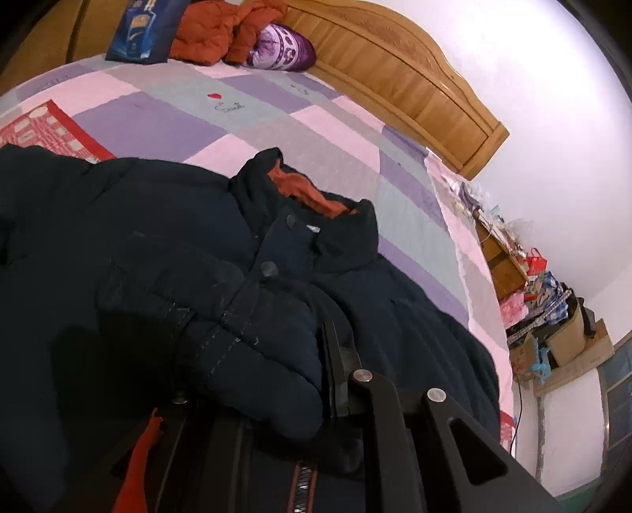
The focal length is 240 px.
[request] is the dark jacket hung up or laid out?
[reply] laid out on the bed
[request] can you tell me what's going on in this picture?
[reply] a black gripper is over a dark jacket with an orange lining on a bed with a checked pastel cover, with a cluttered table in the background.
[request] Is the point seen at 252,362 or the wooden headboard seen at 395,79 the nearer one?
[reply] point seen at 252,362
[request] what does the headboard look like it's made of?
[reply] it looks like it's made of wood.
